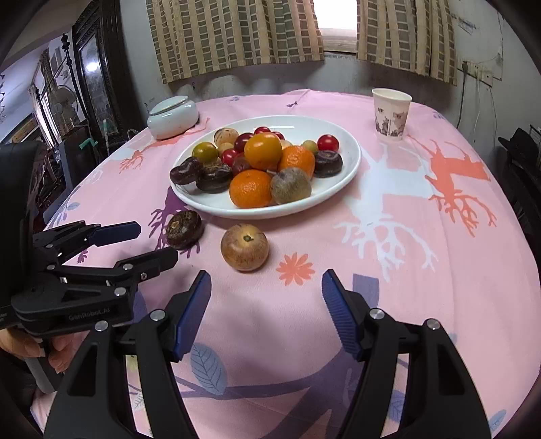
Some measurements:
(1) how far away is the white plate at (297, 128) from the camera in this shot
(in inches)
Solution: 12.9in
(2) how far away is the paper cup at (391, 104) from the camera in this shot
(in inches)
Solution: 9.7in
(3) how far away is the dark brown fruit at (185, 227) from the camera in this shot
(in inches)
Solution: 7.7in
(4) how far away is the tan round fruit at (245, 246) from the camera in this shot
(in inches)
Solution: 6.5in
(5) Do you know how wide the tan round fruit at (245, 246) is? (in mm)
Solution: 41mm
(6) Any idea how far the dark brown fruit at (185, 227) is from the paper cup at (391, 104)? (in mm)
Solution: 340mm
